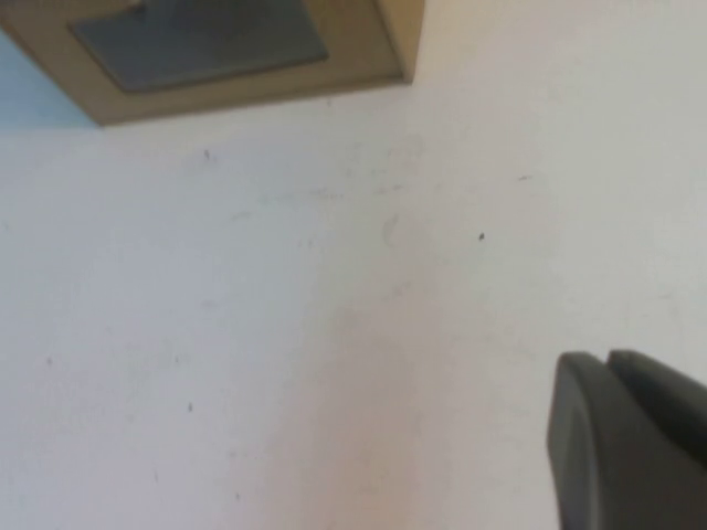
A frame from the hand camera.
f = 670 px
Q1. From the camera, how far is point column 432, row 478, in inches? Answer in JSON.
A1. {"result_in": 12.9}

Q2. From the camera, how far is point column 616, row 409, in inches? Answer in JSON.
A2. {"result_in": 3.6}

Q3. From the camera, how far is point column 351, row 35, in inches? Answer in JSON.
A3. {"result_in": 17.5}

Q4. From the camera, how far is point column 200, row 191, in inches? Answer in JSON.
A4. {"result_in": 19.6}

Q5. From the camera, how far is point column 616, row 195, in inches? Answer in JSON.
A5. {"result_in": 14.6}

